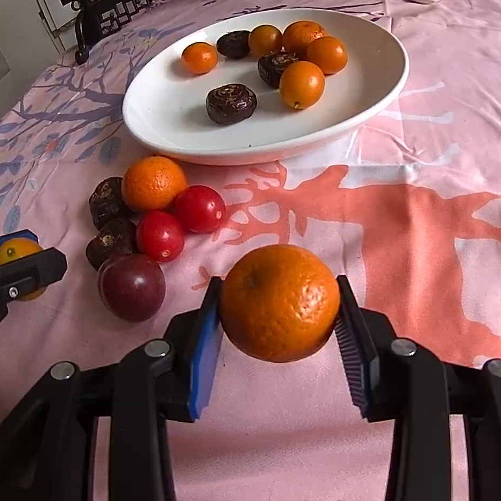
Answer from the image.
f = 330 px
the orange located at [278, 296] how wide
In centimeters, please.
3.7 cm.
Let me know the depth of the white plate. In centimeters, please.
30.0 cm.
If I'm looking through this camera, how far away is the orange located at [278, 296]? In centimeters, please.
9.4 cm.
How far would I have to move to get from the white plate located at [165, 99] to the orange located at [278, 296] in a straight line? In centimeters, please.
26.8 cm.
